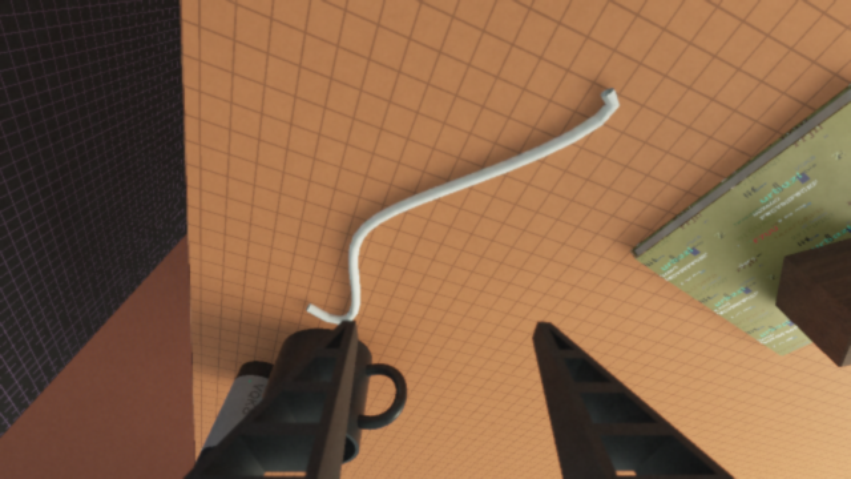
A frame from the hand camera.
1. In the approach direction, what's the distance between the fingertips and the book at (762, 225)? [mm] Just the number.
100
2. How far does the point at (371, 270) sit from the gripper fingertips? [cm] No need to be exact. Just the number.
15
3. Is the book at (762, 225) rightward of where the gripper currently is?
yes
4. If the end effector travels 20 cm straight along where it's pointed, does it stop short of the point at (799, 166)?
no
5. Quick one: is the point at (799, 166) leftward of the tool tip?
no
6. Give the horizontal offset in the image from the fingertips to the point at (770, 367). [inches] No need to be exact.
right by 13
